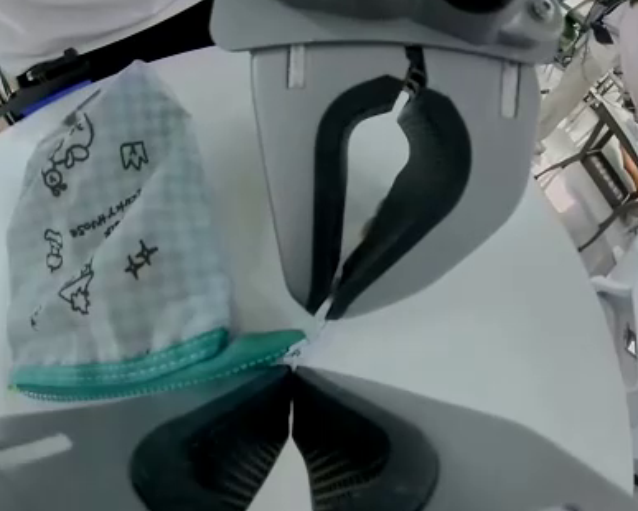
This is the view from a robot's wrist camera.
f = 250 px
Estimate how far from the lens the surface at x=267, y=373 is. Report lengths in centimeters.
9.0 centimeters
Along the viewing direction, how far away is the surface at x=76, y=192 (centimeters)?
9.3 centimeters
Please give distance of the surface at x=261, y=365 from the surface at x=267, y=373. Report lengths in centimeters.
0.6 centimeters
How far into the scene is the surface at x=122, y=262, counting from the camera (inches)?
3.5 inches
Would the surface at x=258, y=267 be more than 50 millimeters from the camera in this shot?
yes
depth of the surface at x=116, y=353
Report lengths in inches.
3.2 inches
